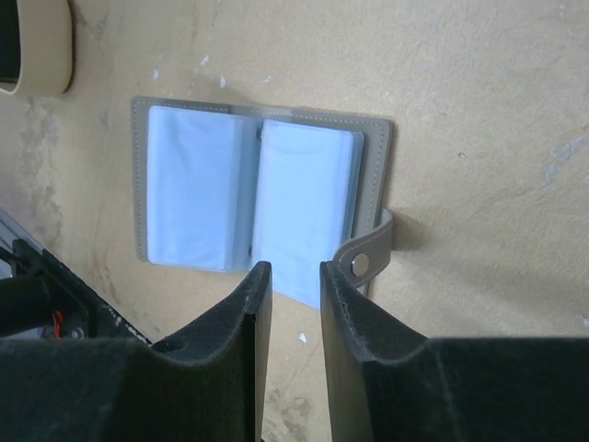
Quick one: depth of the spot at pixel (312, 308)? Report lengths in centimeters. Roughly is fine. About 23 cm.
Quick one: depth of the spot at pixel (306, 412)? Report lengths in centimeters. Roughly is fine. About 25 cm.
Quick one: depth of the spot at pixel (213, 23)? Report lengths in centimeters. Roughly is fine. About 25 cm.
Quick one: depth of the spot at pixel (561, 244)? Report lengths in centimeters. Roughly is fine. About 15 cm.
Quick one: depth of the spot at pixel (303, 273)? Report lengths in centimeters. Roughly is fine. About 22 cm.
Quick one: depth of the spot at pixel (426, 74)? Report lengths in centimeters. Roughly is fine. About 17 cm.
